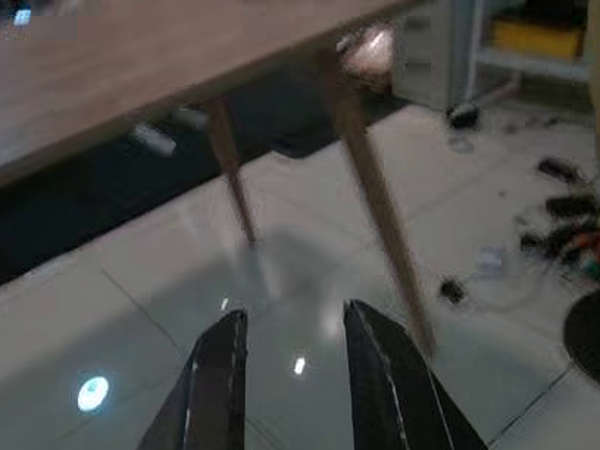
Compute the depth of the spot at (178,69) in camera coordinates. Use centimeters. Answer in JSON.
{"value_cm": 63.5}
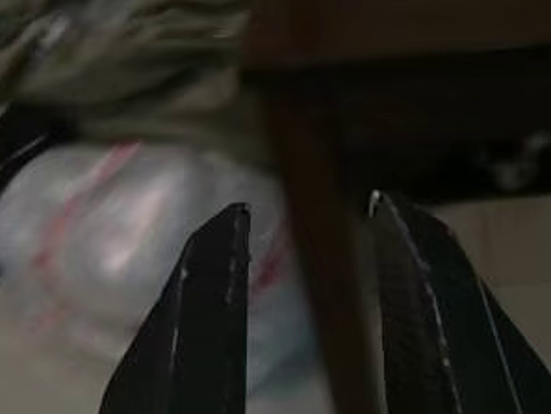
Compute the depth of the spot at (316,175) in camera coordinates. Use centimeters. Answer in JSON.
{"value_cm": 45.6}
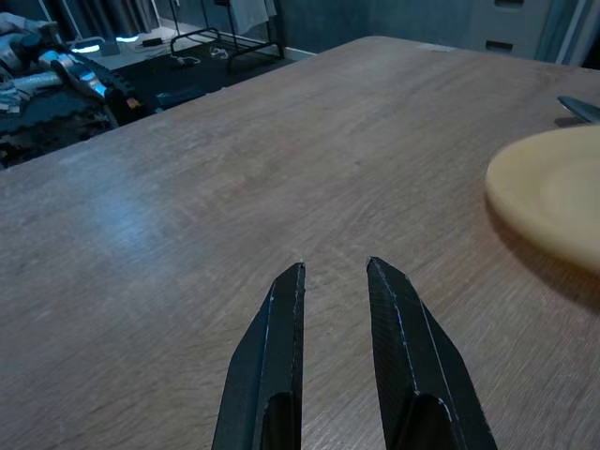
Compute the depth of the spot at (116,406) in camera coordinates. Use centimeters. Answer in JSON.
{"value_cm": 16.8}
